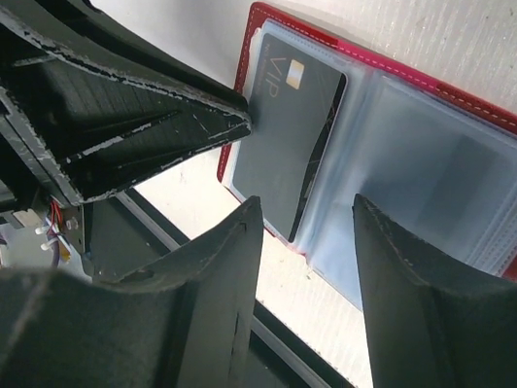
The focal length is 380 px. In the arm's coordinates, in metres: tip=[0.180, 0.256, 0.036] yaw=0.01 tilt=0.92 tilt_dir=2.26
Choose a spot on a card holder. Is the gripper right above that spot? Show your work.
Card holder: at (491, 188)
Where the gripper would land: (343, 190)
Offset right in the picture: about 0.060 m
Offset up in the picture: about 0.012 m
Picture right, in the arm's axes = (cos(yaw), sin(yaw)) = (cos(0.01), sin(0.01)) = (1.000, 0.010)
Picture up, in the arm's axes = (-sin(yaw), cos(yaw)) = (-0.010, 1.000)
Move = offset right * picture right + offset up * picture up = 0.060 * (1.000, 0.010) + 0.012 * (-0.010, 1.000) = (0.060, 0.013) m
New position = tip + move = (0.180, 0.256) + (0.060, 0.013) = (0.240, 0.269) m
Length of the move = sqrt(0.060^2 + 0.013^2) = 0.061 m
Lined up (within 0.02 m)? 0.061 >= 0.02, so no
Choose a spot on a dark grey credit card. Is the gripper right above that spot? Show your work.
Dark grey credit card: at (296, 93)
Where the gripper would land: (343, 190)
Offset right in the picture: about -0.024 m
Offset up in the picture: about 0.041 m
Picture right, in the arm's axes = (cos(yaw), sin(yaw)) = (cos(0.01), sin(0.01)) = (1.000, 0.010)
Picture up, in the arm's axes = (-sin(yaw), cos(yaw)) = (-0.010, 1.000)
Move = offset right * picture right + offset up * picture up = -0.024 * (1.000, 0.010) + 0.041 * (-0.010, 1.000) = (-0.024, 0.041) m
New position = tip + move = (0.180, 0.256) + (-0.024, 0.041) = (0.156, 0.297) m
Length of the move = sqrt((-0.024)^2 + 0.041^2) = 0.048 m
Lined up (within 0.02 m)? 0.048 >= 0.02, so no
